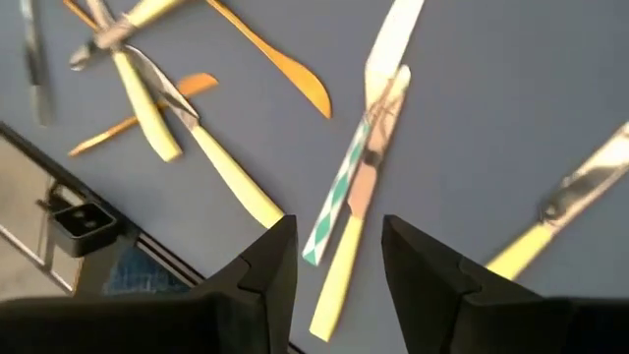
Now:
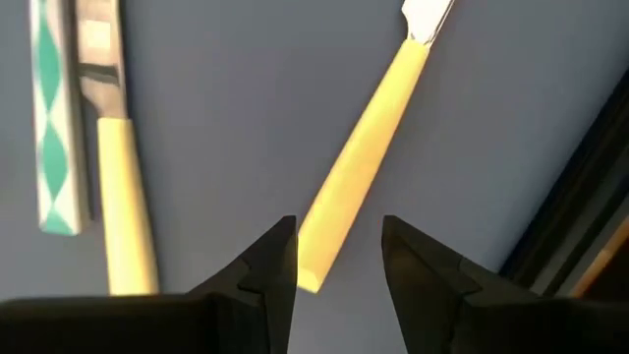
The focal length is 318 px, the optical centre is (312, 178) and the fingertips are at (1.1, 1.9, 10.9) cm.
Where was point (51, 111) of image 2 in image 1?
[332, 208]
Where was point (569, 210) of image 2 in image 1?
out of view
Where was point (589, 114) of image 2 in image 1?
out of view
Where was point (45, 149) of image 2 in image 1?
[321, 223]
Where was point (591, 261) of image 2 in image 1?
out of view
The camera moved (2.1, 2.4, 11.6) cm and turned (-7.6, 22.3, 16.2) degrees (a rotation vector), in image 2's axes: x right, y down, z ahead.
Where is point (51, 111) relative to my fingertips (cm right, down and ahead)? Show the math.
In image 1: (332, 208)
Lens distortion: small
With the camera's turn undone = (332, 208) rotated by (7.6, -22.3, -16.2) degrees = (208, 177)
Disparity in x = 208 - 51 = 157 px
Pixels from centre = 208 - 312 = -104 px
Depth = (focal length * move right - pixels from centre * move ahead) / disparity = (318 * 2.1 - (-104) * 11.6) / 157 = (667.8 - (-1206.4)) / 157 = 1874.2 / 157 = 11.9 cm
Right of the camera ~ -9.9 cm
Down from the camera ~ -2.6 cm
Offset = (right, down, depth) - fingertips = (-9.9, -2.6, 11.9) - (1.1, 1.9, 10.9) = (-11.0, -4.5, 1.0) cm
Between the fingers? no
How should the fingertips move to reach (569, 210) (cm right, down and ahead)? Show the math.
In image 1: out of view, so can't triangulate
Depth ~ 14.1 cm
Right of the camera ~ 11.6 cm
Down from the camera ~ 1.5 cm
Offset = (right, down, depth) - fingertips = (11.6, 1.5, 14.1) - (1.1, 1.9, 10.9) = (10.5, -0.4, 3.2) cm
Between the fingers? no
